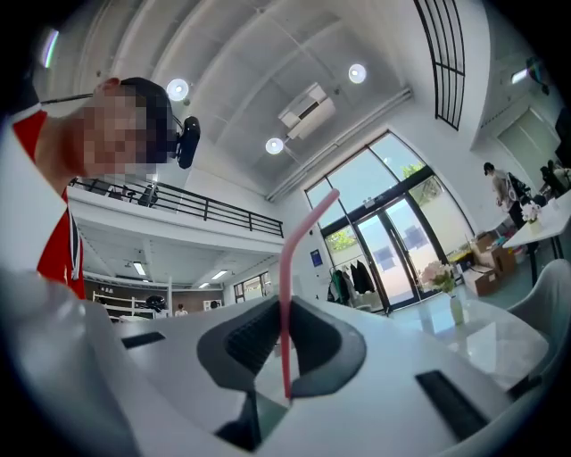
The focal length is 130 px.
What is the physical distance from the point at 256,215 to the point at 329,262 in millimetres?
2496

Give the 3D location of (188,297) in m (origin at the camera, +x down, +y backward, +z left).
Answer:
(3.316, -5.166, 4.709)

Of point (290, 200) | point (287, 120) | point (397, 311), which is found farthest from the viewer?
point (290, 200)

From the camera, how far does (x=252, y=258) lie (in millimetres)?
4356

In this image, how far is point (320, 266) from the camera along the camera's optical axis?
3.48 metres

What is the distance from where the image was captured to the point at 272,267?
15.205 ft

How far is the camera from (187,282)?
5096 millimetres

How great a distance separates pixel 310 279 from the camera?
360.3 cm

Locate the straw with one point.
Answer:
(283, 286)

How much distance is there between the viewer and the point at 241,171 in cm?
458.0

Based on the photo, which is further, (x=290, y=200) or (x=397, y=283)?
(x=290, y=200)

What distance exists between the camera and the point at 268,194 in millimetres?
5118

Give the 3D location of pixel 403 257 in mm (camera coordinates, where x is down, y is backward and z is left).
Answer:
(661, -2456, -2645)

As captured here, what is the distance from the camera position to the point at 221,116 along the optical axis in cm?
315.9

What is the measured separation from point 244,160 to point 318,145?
2.68 meters

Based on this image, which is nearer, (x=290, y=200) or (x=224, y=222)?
(x=224, y=222)

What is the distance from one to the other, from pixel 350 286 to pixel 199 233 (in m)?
3.43

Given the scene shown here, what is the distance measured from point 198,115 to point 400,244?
21.162 ft
